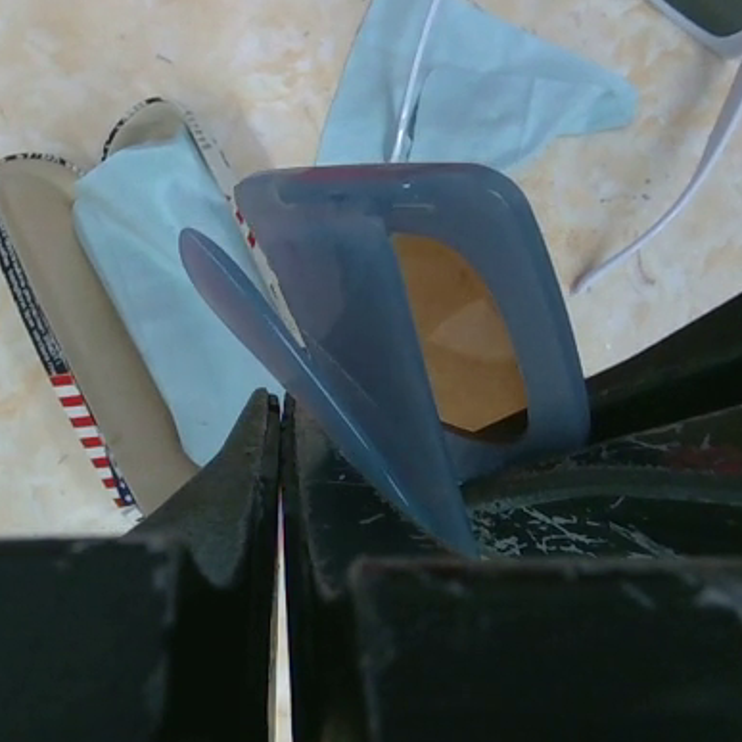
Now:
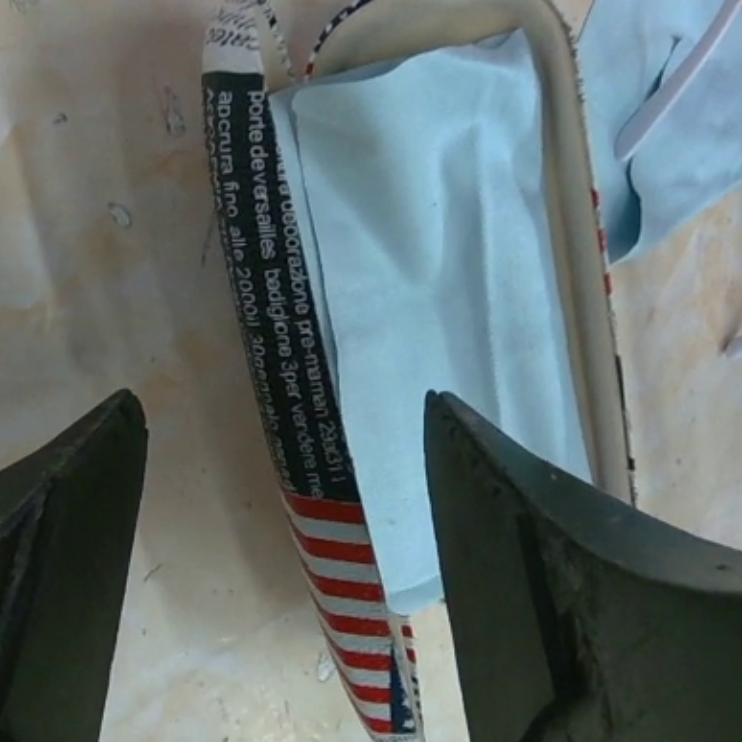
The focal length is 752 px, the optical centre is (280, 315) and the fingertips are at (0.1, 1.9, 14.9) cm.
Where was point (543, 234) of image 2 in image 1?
[230, 225]
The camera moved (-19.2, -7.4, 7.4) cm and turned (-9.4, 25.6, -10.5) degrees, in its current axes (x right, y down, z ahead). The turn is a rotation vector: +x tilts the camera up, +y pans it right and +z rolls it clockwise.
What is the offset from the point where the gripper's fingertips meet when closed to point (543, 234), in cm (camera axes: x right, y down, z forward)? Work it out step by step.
In image 1: (230, 225)
Lens distortion: small
Corrected for the turn = (230, 225) rotated by (9.4, -25.6, 10.5) degrees = (-117, 28)
Shift in x = -117 - 543 = -660 px
Pixels from centre = -117 - 280 = -397 px
Depth = (focal length * move right - pixels from centre * move ahead) / shift = (752 * (-19.2) - (-397) * 7.4) / (-660) = (-14438.4 - (-2937.8)) / (-660) = -11500.6 / (-660) = 17.4 cm
Right of the camera = (x - centre x) * depth / focal length = (543 - 280) * 17.4 / 752 = 6.1 cm
Down from the camera = (y - centre y) * depth / focal length = (234 - 315) * 17.4 / 752 = -1.9 cm
Offset = (right, down, depth) - fingertips = (6.1, -1.9, 17.4) - (0.1, 1.9, 14.9) = (6.0, -3.8, 2.5) cm
Between the fingers? no
